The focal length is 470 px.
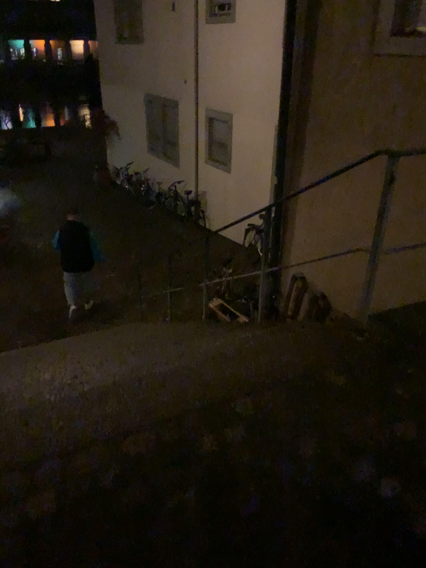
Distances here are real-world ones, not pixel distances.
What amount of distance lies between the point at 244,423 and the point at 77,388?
71cm

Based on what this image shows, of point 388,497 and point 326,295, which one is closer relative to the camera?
point 388,497

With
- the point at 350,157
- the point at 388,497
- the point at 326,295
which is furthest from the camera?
the point at 326,295

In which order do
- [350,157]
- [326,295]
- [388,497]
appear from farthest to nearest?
[326,295] > [350,157] > [388,497]

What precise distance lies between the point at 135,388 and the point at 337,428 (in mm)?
806

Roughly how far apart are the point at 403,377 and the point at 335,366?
0.29 m

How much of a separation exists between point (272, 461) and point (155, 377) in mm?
636

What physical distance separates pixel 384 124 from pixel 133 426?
3.09 meters

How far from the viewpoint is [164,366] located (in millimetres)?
2150

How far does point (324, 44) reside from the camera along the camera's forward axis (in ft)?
13.5

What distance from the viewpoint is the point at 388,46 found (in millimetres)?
3529

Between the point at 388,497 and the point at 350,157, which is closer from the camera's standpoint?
the point at 388,497

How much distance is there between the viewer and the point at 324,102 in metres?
4.22

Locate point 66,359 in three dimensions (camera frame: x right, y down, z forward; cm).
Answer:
(-114, 64, 367)

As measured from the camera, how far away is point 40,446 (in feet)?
5.37

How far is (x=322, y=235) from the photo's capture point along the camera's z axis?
15.3 ft

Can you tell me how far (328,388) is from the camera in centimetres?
195

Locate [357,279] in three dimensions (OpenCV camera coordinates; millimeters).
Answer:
(1324, 16, 4270)

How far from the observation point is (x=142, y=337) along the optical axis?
3701 mm

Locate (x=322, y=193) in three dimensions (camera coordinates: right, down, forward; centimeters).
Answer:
(106, -82, 451)

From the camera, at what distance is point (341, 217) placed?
4340 millimetres

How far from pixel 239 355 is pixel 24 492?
1.12 metres
